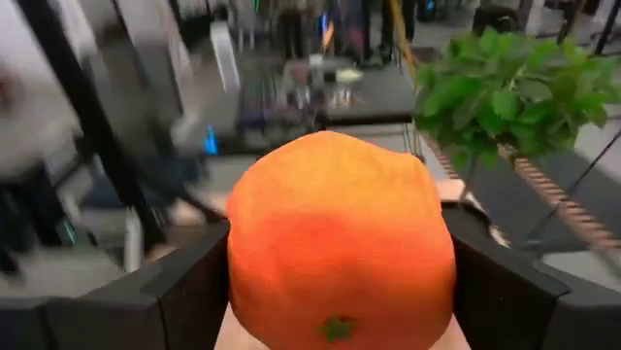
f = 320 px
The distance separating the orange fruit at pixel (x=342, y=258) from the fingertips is 3 cm.
